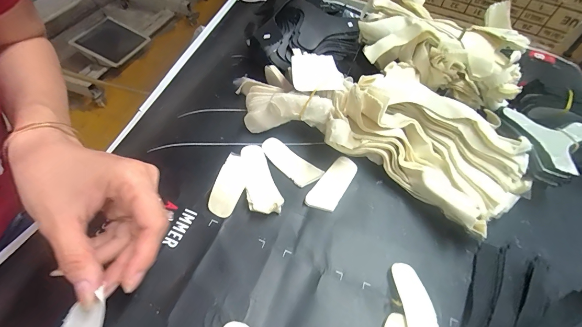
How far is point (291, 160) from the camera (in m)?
0.315
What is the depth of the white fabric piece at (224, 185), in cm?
28.7
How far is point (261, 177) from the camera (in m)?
0.286
